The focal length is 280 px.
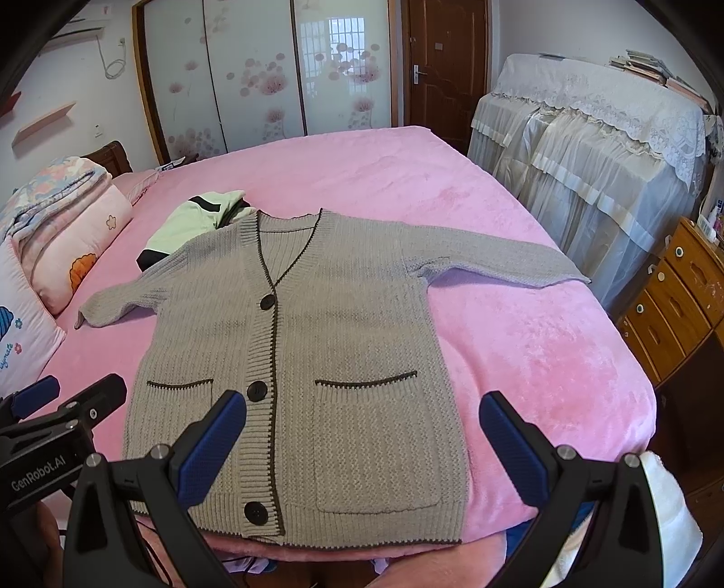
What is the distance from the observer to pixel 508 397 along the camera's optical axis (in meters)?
0.316

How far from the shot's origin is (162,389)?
33.4 cm

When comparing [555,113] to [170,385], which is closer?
[170,385]

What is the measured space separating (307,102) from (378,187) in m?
1.620

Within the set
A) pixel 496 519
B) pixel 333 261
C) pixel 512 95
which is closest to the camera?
pixel 496 519

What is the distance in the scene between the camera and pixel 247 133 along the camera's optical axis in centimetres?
176.3

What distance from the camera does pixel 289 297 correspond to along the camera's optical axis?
1.476ft

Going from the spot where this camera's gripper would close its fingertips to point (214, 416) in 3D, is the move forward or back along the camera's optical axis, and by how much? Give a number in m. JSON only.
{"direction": "back", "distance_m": 0.044}

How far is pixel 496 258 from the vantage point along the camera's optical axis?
1.622ft

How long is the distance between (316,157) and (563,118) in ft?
3.887

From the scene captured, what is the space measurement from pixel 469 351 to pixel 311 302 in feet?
0.834

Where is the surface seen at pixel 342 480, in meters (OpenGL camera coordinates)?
(-0.024, -0.186, -0.264)

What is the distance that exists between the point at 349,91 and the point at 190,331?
2.108 meters

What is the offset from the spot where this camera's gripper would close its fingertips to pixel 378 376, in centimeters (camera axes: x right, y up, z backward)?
(1.8, -4.7, -21.6)

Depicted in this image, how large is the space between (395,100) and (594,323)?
2148 mm

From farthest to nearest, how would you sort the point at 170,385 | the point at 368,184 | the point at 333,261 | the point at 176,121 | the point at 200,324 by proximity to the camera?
the point at 176,121, the point at 368,184, the point at 333,261, the point at 200,324, the point at 170,385

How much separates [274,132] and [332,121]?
1.557 ft

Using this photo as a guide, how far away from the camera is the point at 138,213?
908 mm

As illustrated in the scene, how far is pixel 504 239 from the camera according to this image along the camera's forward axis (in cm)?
53.6

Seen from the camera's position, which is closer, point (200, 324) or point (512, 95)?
point (200, 324)

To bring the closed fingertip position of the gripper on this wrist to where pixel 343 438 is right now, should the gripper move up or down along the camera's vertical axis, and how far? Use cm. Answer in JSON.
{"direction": "down", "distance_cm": 11.0}

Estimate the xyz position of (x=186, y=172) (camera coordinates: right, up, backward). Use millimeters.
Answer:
(-1016, 796, -1197)

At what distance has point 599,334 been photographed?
14.17 inches

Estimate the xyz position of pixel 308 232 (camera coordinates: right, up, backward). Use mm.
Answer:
(-122, 174, -582)

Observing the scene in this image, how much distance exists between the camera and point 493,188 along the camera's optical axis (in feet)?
2.351

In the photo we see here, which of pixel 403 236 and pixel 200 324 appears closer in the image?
pixel 200 324

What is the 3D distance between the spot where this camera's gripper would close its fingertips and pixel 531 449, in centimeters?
8.1
